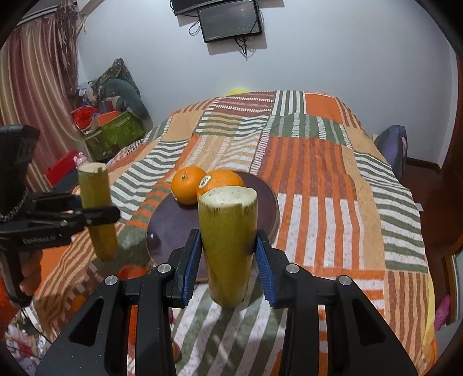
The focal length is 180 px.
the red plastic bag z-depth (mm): 1164
